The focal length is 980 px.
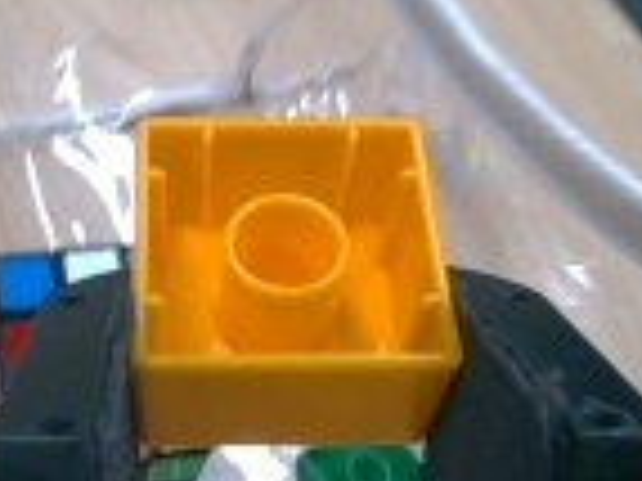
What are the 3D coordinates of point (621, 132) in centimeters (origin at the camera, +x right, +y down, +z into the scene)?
(12.6, -4.6, 43.7)

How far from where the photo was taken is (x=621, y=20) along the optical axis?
482mm

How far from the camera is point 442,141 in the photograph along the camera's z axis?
403mm

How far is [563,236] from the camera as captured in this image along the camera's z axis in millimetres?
394

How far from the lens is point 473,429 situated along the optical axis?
0.287 ft

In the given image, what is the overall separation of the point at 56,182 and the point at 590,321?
0.661 feet

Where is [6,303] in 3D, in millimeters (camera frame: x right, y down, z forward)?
(-79, 16, 238)

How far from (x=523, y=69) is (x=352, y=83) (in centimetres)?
8.4

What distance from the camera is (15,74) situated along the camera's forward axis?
0.356 m

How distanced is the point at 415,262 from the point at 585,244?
0.310 metres

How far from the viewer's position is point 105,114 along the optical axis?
1.172ft

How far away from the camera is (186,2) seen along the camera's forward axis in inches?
15.90

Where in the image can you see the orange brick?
(289, 280)

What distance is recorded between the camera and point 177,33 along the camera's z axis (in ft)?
1.287

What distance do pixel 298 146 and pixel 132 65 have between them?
11.15 inches
